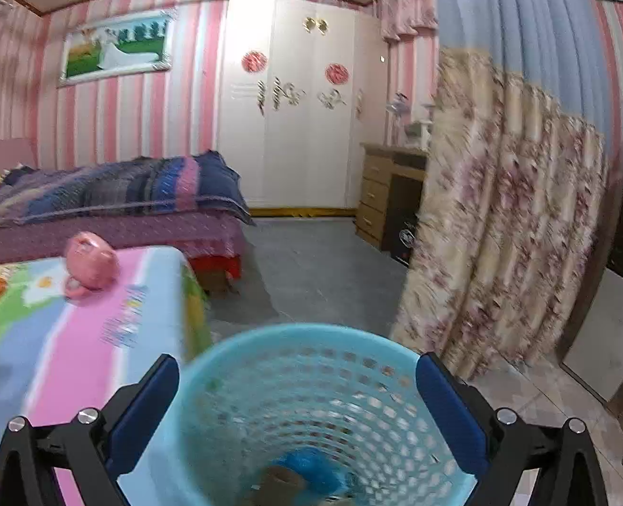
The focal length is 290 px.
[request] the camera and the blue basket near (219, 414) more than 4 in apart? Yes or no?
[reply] yes
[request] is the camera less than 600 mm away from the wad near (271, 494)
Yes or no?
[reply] yes
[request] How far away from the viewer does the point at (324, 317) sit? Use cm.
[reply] 123.9
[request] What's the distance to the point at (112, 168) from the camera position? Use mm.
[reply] 1591
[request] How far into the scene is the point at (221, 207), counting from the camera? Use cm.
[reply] 108.5
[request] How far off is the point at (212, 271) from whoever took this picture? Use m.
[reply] 1.200
